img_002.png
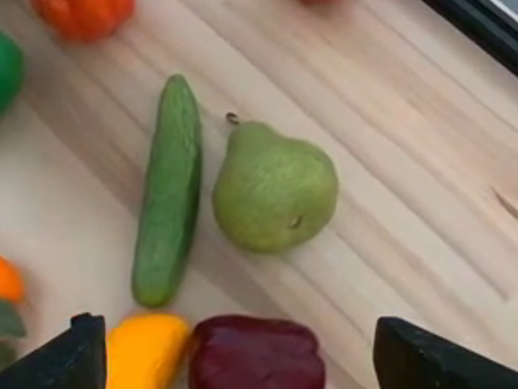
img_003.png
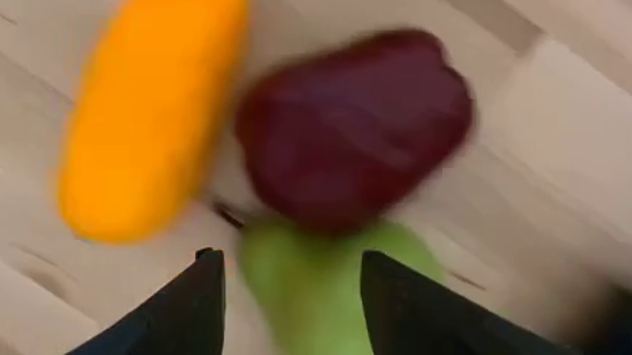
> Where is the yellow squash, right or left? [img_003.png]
left
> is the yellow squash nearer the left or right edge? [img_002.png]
left
